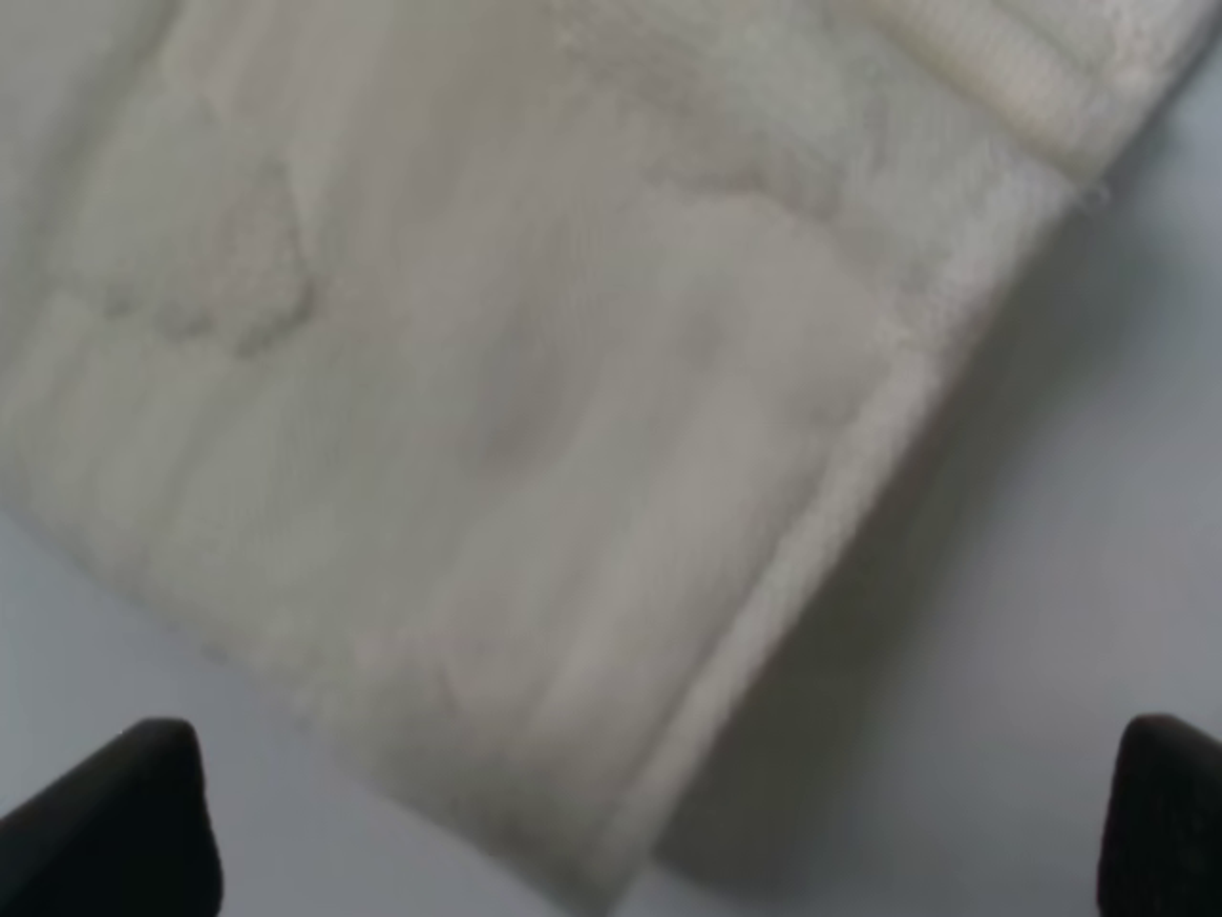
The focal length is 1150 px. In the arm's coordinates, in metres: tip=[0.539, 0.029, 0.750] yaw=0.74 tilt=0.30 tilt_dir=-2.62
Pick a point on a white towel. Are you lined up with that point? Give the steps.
White towel: pixel (472, 354)
Where the gripper would land: (686, 686)
Error right in the image ≈ -0.029 m
Error up in the image ≈ 0.037 m
Image right, in the arm's axes = (cos(yaw), sin(yaw)) = (cos(0.74), sin(0.74)) = (0.738, 0.674)
Image up, in the arm's axes = (-sin(yaw), cos(yaw)) = (-0.674, 0.738)
Move = error right · image right + error up · image up = -0.029 · (0.738, 0.674) + 0.037 · (-0.674, 0.738) = (-0.046, 0.008) m
Target = tip + move = (0.539, 0.029) + (-0.046, 0.008) = (0.493, 0.037) m
Length of the move = √((-0.046)² + 0.008²) = 0.047 m
Lined up (within 0.02 m)? 0.047 ≥ 0.02, so no
